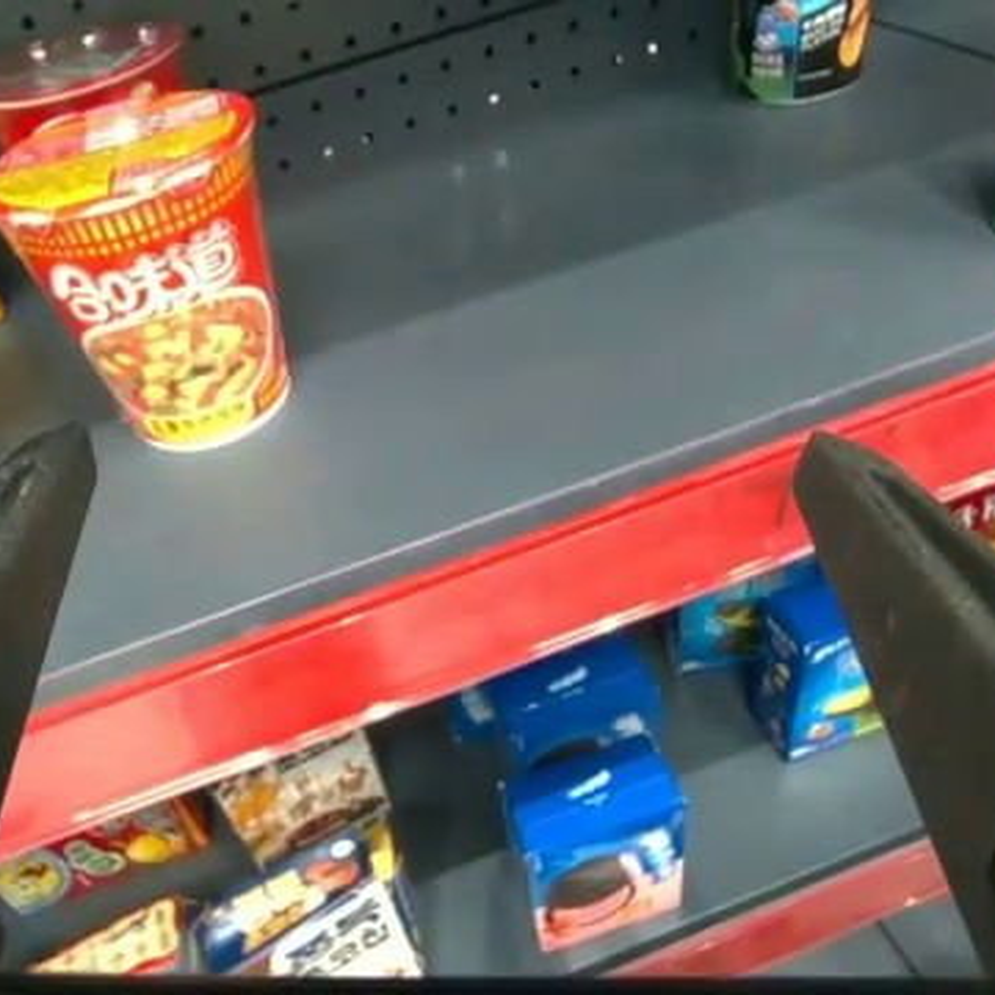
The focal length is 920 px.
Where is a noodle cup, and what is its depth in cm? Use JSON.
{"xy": [139, 261], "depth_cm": 28.0}
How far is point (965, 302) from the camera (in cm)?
32.9
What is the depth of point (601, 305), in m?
0.367
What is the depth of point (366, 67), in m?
0.473
